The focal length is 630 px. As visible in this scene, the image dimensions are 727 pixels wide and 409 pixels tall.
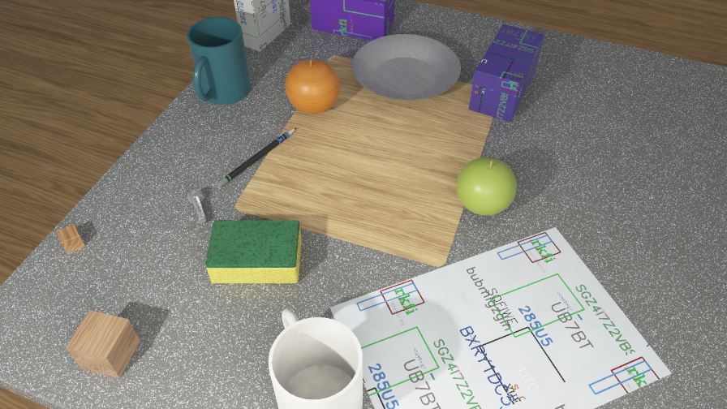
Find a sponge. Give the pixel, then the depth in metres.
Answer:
(254, 251), 0.704 metres

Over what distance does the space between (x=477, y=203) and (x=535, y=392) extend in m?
0.225

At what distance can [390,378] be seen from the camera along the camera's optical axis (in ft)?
2.111

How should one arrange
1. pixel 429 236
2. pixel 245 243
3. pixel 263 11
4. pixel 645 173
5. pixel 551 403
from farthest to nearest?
pixel 263 11, pixel 645 173, pixel 429 236, pixel 245 243, pixel 551 403

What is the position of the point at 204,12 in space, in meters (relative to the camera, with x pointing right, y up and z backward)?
(-0.605, 0.729, -2.385)

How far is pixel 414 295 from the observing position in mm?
709

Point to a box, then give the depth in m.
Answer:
[505, 72], 0.861 m

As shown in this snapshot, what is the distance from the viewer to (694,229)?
772 mm

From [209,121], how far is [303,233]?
0.829ft

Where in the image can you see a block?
(103,343)

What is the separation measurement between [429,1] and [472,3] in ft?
0.544

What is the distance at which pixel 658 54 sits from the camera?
3.306 feet

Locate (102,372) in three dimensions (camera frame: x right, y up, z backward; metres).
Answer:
(-0.267, -0.171, -0.643)

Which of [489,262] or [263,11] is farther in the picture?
[263,11]

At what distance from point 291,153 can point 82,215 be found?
10.89 inches

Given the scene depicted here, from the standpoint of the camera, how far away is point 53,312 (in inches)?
27.36

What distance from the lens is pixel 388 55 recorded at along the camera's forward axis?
99.3 centimetres

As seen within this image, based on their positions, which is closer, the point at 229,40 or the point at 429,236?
the point at 429,236

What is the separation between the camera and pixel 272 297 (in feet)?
2.322

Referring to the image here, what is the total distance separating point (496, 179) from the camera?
0.739 metres
